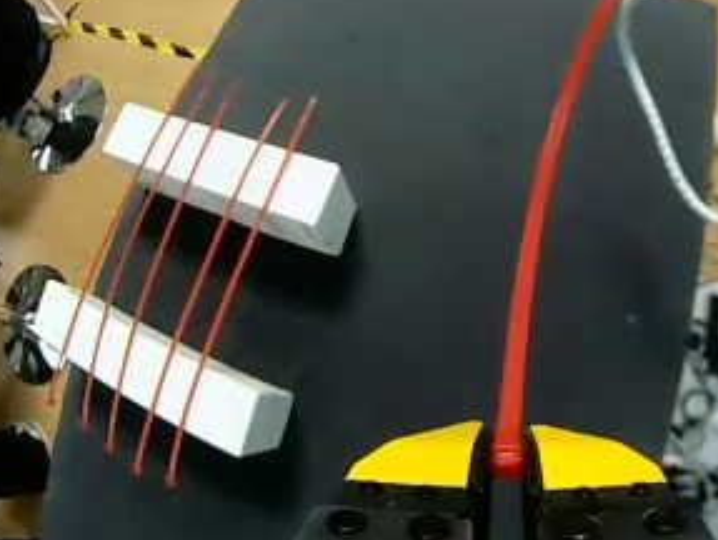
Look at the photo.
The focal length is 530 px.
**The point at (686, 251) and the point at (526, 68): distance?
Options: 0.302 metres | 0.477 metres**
0.302 metres

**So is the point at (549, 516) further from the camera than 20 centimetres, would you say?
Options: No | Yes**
No

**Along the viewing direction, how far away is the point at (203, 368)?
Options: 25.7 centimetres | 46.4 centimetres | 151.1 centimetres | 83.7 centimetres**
46.4 centimetres

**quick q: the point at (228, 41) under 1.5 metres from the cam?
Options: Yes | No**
Yes

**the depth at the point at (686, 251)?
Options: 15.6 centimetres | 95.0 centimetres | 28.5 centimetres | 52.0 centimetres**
52.0 centimetres

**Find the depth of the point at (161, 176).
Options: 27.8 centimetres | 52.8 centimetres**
52.8 centimetres

